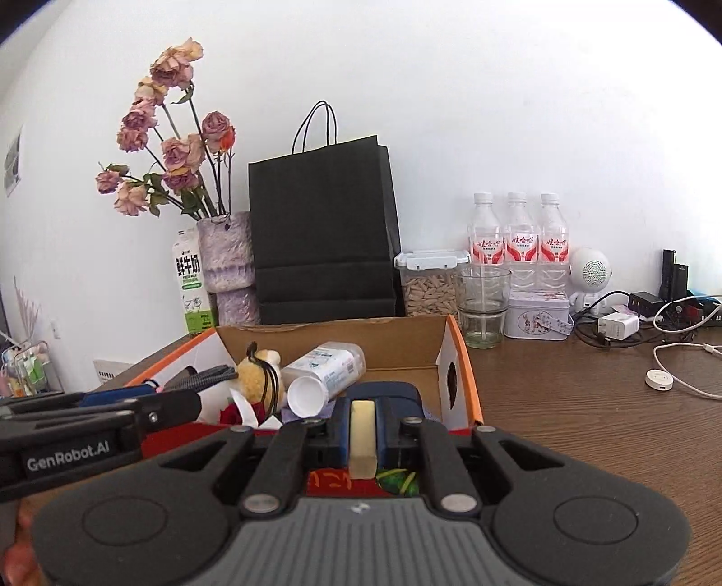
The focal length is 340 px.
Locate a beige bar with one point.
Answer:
(363, 439)

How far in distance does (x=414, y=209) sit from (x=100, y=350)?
1.233m

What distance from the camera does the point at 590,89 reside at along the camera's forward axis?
0.411 metres

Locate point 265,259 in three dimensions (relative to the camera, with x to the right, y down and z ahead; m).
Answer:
(-0.174, -0.119, 0.581)

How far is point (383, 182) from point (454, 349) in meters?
0.304

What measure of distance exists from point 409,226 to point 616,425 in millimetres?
484

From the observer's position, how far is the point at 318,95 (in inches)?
21.94

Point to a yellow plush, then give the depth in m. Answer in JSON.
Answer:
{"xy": [253, 373], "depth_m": 0.329}

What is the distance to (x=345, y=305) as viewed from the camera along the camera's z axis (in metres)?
0.562

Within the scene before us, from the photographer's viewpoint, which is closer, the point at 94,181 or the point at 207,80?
the point at 207,80

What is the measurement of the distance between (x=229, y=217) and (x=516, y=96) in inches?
23.09

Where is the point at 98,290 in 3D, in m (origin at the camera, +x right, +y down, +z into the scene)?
(-0.930, -0.126, 0.910)

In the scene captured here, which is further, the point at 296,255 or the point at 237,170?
the point at 237,170

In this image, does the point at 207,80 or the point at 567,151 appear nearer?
the point at 567,151

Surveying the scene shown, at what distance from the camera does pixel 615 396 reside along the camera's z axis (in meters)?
0.292

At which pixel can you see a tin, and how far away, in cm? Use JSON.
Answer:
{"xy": [536, 316], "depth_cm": 46.2}

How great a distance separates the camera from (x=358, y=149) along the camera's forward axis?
47.4cm

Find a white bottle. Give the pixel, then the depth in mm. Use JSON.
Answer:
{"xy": [329, 365], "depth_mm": 363}

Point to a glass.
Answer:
(480, 305)

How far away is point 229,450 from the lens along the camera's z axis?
0.243ft

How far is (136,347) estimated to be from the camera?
92.9 cm

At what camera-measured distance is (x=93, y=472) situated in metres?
0.077
